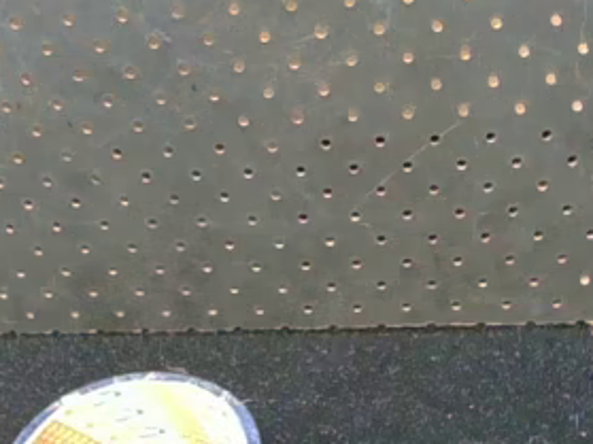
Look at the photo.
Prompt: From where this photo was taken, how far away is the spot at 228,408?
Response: 24.5 centimeters

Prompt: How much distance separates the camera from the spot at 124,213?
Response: 35.4 centimeters

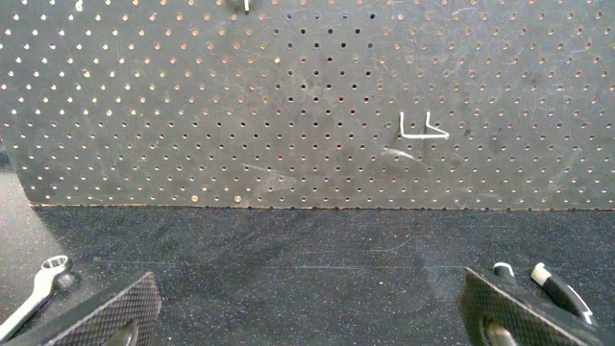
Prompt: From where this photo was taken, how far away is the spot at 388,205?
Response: 37.1 centimeters

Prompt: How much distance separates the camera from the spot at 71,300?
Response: 26.5 centimeters

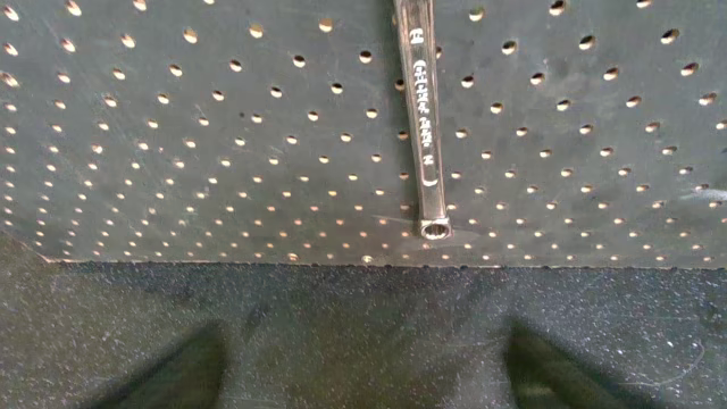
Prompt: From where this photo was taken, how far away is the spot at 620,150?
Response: 16.3 centimeters

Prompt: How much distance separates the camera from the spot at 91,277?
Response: 28.4 centimeters

